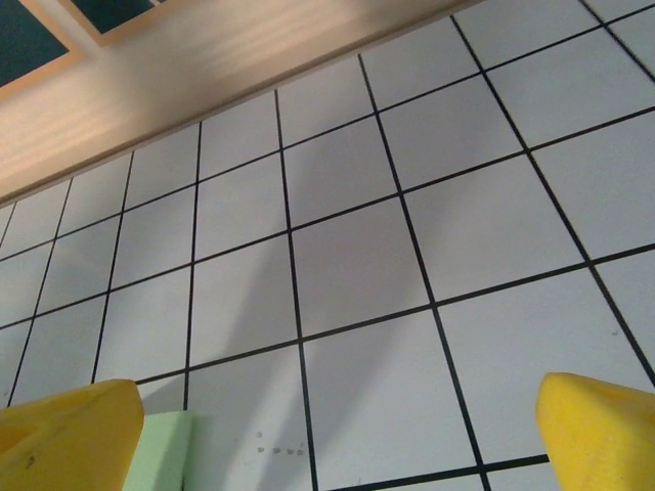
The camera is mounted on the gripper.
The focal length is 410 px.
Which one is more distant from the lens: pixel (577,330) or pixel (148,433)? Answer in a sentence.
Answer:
Pixel (148,433) is further.
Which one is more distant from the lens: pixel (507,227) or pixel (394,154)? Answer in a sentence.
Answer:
Pixel (394,154) is further.
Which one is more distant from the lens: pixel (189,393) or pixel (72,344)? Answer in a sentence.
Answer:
Pixel (72,344) is further.
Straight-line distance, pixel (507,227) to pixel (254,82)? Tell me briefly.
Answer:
roughly 34.4cm
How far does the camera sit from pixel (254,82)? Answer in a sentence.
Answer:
I'd estimate 48.1cm.
